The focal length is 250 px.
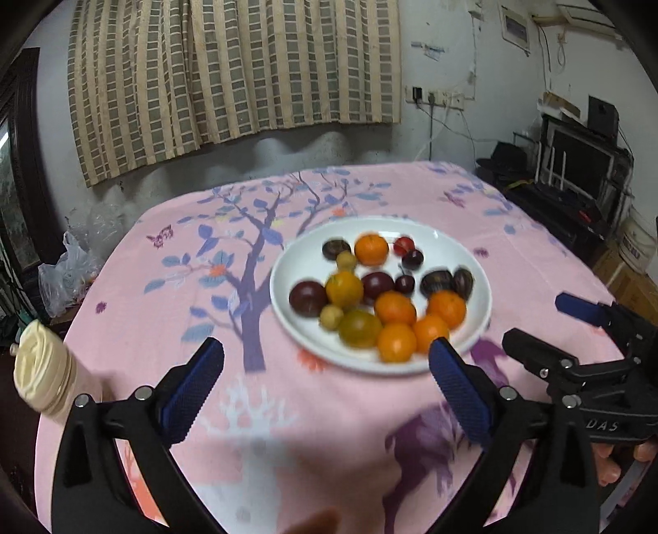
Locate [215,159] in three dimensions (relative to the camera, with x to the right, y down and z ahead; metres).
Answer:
(-0.462, -0.465, 0.921)

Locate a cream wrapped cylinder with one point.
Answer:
(42,370)

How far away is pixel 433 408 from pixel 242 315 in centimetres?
22.5

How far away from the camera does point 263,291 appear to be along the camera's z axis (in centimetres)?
30.5

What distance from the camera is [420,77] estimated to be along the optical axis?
0.832m

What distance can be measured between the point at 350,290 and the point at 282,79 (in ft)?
2.837

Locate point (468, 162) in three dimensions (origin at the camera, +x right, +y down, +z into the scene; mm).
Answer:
(768, -585, 1116)

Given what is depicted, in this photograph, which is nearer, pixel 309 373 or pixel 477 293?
pixel 309 373

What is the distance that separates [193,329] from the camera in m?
0.265

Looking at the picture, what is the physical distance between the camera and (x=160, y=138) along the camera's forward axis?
0.686m

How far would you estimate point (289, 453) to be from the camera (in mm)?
164

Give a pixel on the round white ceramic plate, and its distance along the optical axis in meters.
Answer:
(287,263), 0.312 meters

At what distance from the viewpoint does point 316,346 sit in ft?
0.682

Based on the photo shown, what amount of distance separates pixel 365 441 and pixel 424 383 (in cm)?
7.7

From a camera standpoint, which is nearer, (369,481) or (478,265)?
(369,481)

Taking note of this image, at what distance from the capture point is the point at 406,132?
3.285ft

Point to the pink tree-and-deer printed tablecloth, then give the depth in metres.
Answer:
[172, 288], 0.320 metres

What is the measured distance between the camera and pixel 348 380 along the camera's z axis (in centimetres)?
21.4

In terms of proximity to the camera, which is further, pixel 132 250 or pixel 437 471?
pixel 132 250

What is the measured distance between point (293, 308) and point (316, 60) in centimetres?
97.2
